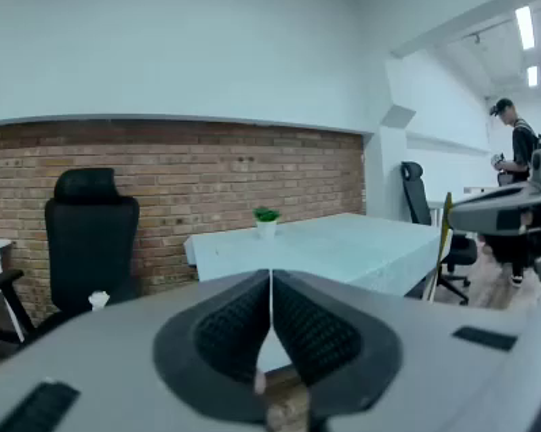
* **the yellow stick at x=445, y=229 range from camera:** 8 inches.
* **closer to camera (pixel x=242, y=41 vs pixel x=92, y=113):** Pixel x=92, y=113.
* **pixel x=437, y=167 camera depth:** 92 inches.
